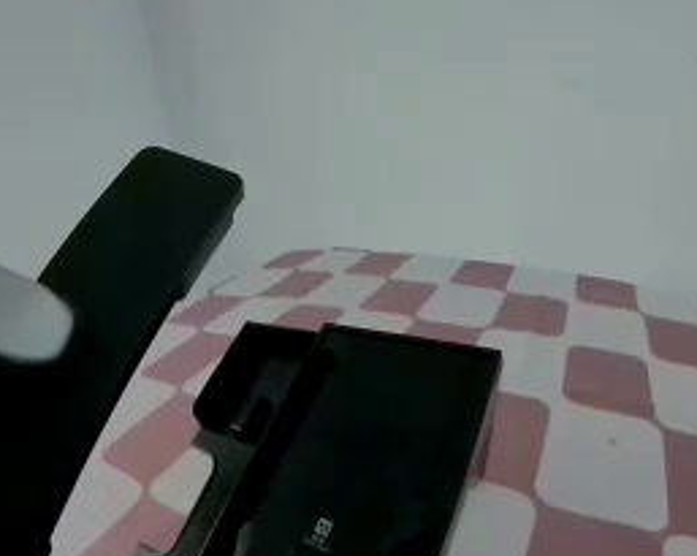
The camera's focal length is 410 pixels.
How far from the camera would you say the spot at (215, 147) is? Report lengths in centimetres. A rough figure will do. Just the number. 137
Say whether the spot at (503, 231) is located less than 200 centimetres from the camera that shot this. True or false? True
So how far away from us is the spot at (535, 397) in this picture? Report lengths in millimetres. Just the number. 258
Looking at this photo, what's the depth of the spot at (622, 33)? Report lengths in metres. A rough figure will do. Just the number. 0.74
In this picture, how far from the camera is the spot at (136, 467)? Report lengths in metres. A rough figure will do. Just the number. 0.23
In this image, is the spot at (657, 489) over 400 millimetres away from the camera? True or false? False
